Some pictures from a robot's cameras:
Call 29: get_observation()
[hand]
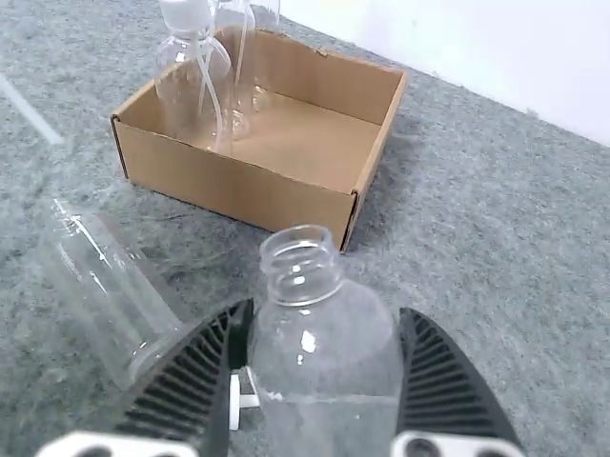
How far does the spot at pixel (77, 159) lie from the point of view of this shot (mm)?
286 mm
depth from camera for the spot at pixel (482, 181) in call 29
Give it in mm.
329 mm
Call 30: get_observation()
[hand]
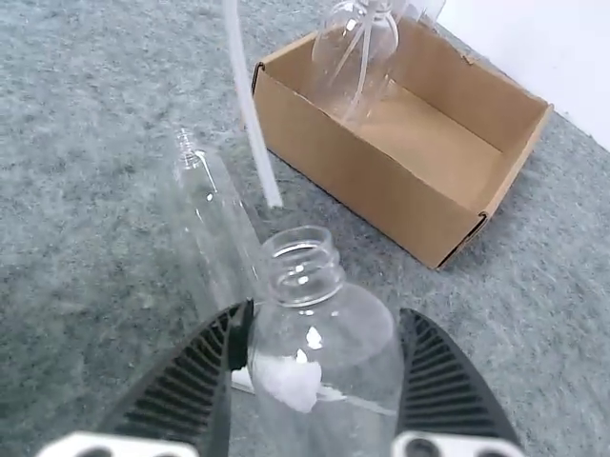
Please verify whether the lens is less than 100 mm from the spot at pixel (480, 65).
no
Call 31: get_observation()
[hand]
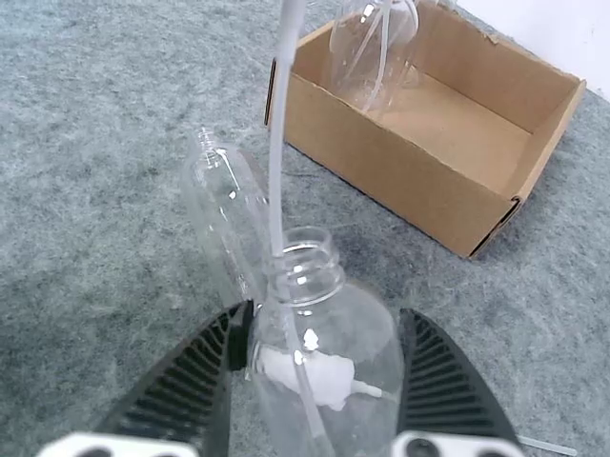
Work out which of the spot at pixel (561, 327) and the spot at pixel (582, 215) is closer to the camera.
the spot at pixel (561, 327)
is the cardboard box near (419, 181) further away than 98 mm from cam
yes
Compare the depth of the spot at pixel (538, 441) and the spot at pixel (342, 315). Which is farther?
the spot at pixel (538, 441)
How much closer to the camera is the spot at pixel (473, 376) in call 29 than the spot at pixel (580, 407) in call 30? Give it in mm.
135 mm
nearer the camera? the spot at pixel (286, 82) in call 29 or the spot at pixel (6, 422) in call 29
the spot at pixel (6, 422) in call 29
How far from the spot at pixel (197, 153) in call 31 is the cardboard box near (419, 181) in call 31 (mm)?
126 mm
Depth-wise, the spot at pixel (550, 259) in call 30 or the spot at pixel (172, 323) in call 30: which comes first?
the spot at pixel (172, 323) in call 30
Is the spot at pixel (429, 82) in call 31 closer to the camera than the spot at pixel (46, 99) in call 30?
no
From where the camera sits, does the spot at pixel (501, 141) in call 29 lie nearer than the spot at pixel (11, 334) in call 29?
no
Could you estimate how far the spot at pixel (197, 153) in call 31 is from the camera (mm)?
247 mm
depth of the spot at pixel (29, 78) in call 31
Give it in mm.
254 mm
